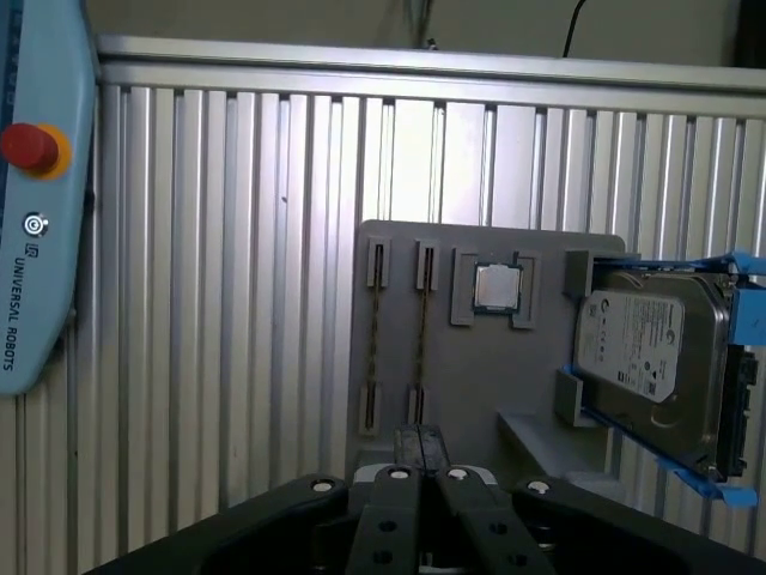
[request] Which arrow key, left or right, moves a cursor on this image from the small square silver processor chip at (498, 280) toward the red button at (28, 146)?
[reply] Left.
[request] To bring the red button at (28, 146) horizontally closer to the small square silver processor chip at (498, 280), is moving it leftward in the image the wrong way?
[reply] Yes.
